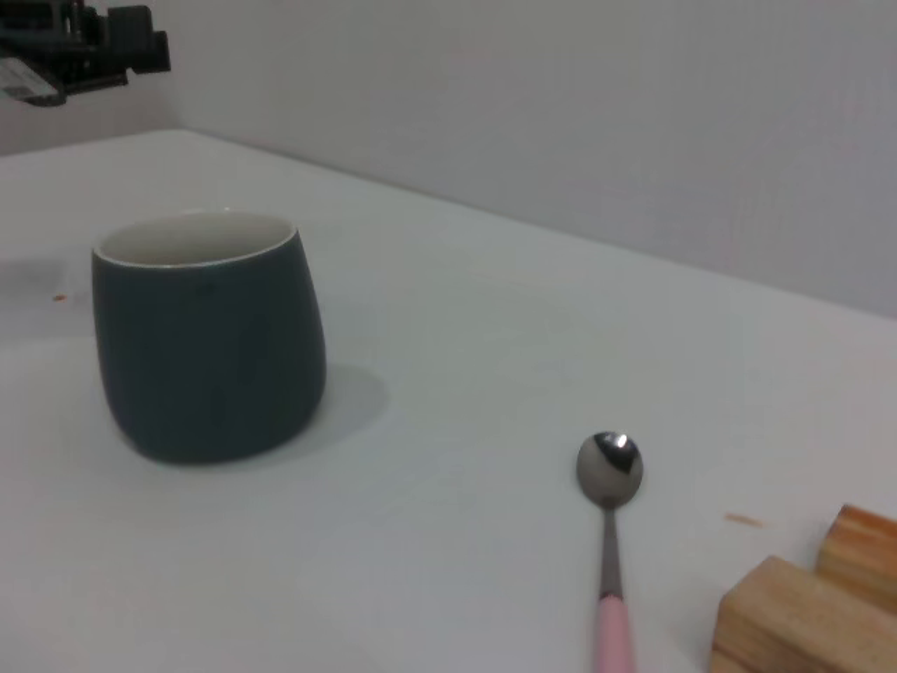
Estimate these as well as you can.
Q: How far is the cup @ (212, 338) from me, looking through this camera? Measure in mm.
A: Looking through the camera, the cup @ (212, 338) is about 328 millimeters away.
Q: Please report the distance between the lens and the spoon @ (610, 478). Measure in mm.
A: The estimated depth of the spoon @ (610, 478) from the camera is 321 millimeters.
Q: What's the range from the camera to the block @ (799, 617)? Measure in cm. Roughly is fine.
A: Relative to the camera, the block @ (799, 617) sits at a depth of 23 centimeters.
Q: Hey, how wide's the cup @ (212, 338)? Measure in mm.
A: A grasp on the cup @ (212, 338) requires a jaw opening of about 90 millimeters.
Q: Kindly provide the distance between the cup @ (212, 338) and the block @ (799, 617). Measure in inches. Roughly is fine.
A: Measured in 3D, the distance from the cup @ (212, 338) to the block @ (799, 617) is 9 inches.
